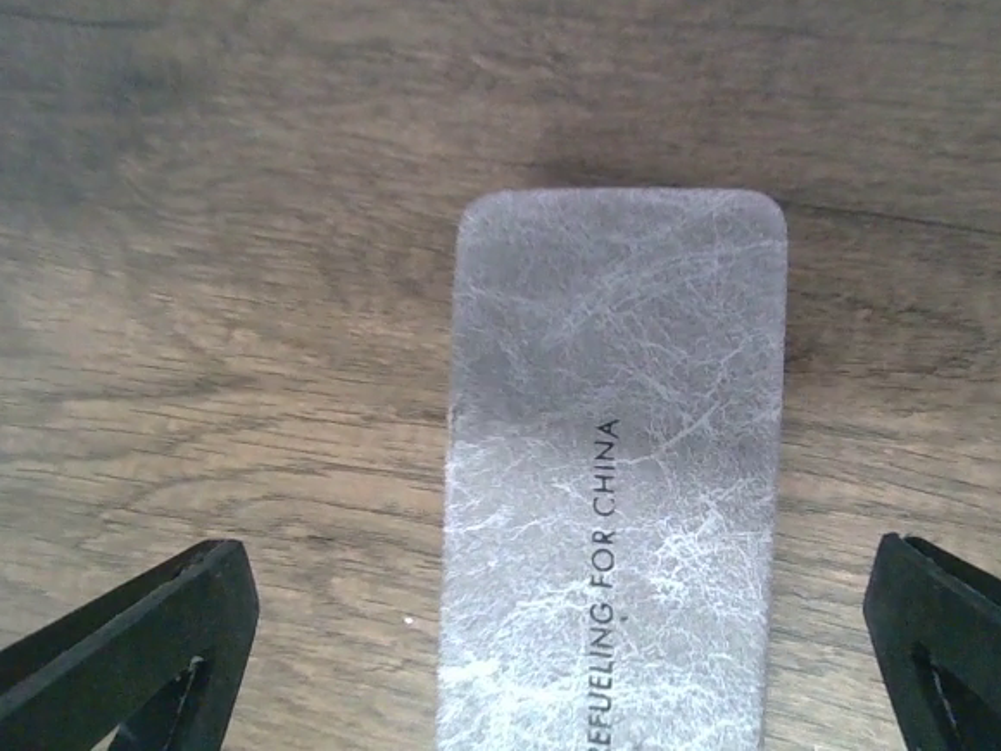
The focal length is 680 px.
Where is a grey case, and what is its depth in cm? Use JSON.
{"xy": [618, 315], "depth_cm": 12.9}
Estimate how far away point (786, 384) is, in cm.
15.5
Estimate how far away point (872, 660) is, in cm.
15.0
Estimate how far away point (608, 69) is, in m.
0.17
